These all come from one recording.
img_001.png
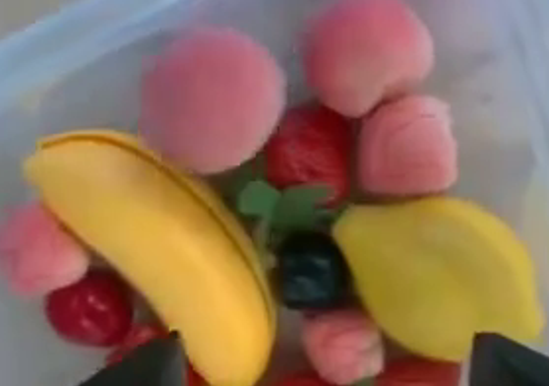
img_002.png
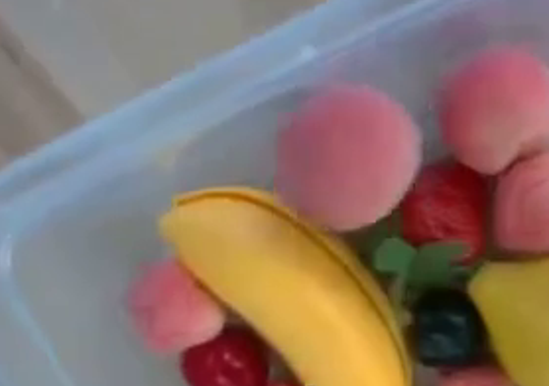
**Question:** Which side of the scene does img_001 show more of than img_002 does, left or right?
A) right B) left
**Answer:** A) right

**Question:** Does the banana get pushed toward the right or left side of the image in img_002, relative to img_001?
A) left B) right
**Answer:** B) right

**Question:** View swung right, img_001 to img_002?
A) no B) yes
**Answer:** A) no

